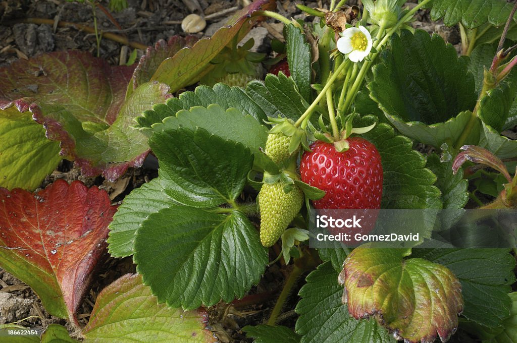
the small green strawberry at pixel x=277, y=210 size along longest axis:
1.2 inches
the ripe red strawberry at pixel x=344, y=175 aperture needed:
1.5 inches
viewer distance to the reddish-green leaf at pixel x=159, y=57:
19.5 inches
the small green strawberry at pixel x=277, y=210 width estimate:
0.7 inches
